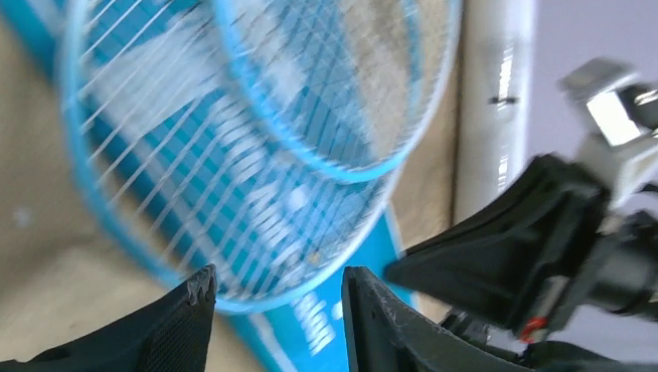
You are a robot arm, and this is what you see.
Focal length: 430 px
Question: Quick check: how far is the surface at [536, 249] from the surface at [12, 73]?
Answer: It comes to 0.254 metres.

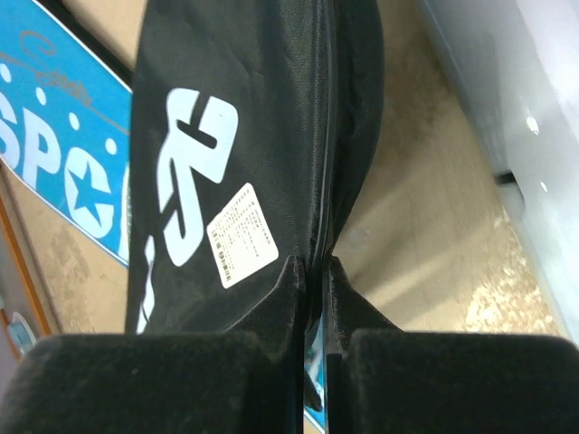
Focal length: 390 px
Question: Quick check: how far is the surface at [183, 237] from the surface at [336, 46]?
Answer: It comes to 0.155 metres.

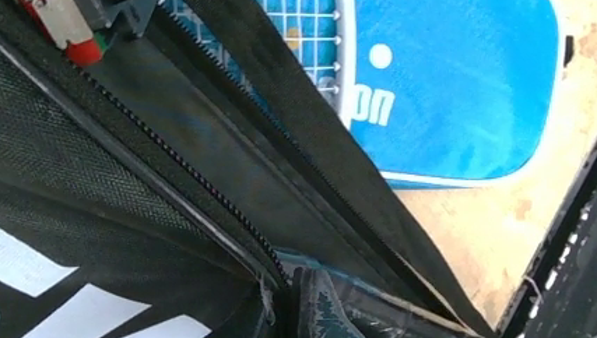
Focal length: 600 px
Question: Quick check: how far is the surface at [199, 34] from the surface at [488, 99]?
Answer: It comes to 0.133 metres.

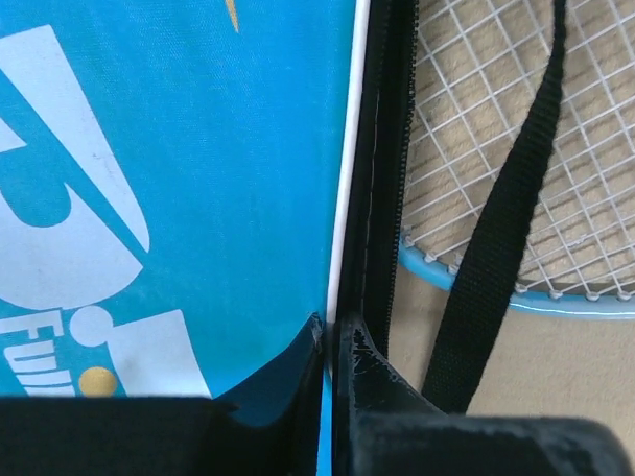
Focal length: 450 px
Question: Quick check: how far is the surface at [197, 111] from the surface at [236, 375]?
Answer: It comes to 0.100 metres.

